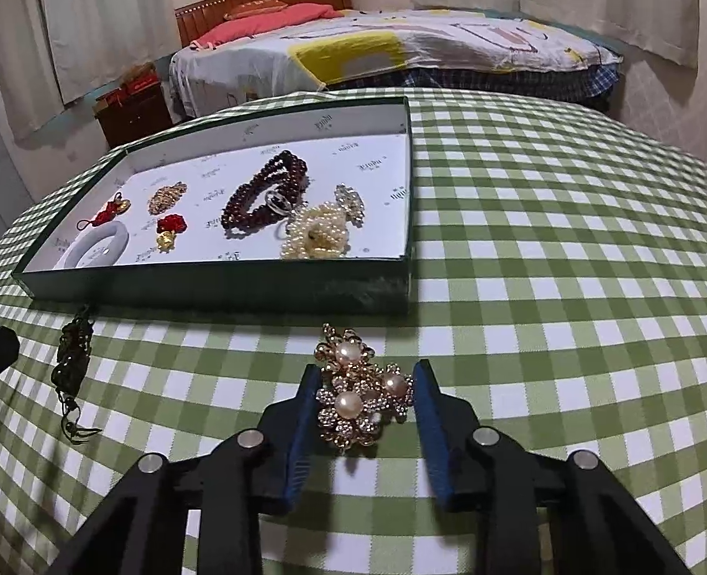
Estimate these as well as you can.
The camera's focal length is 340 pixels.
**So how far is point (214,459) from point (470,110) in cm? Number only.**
36.9

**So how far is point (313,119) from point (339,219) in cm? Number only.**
16.4

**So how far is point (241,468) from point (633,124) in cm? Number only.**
178.8

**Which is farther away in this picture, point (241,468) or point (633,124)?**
point (633,124)

